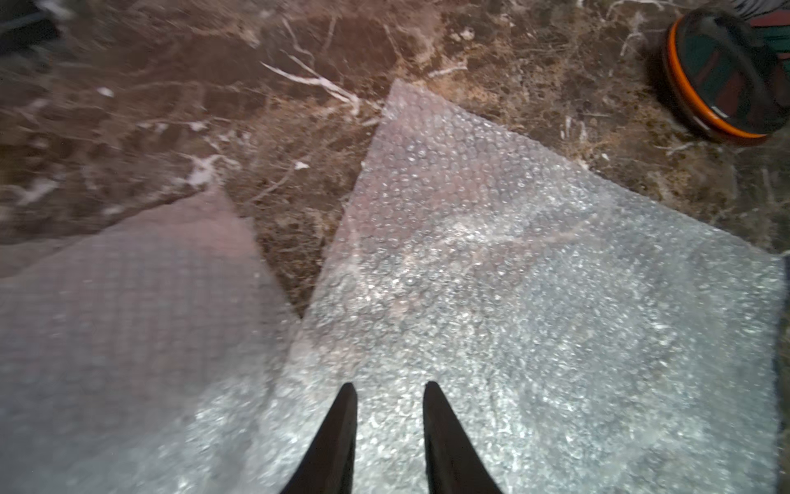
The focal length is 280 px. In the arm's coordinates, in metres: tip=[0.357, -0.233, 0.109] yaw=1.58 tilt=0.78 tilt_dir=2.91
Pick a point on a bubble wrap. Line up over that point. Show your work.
Bubble wrap: pixel (585, 316)
Going straight down, the gripper lands at: (356, 362)
Offset right in the picture ≈ 0.189 m
Offset up in the picture ≈ 0.027 m
Picture right, in the arm's axes = (cos(yaw), sin(yaw)) = (cos(1.58), sin(1.58)) = (-0.009, 1.000)
Picture up, in the arm's axes = (-sin(yaw), cos(yaw)) = (-1.000, -0.009)
Move = offset right * picture right + offset up * picture up = 0.189 * (-0.009, 1.000) + 0.027 * (-1.000, -0.009) = (-0.029, 0.189) m
Goal = tip + move = (0.357, -0.233) + (-0.029, 0.189) = (0.328, -0.044) m
Distance to move = sqrt((-0.029)^2 + 0.189^2) = 0.191 m
Already lined up (within 0.02 m)? 0.191 >= 0.02, so no
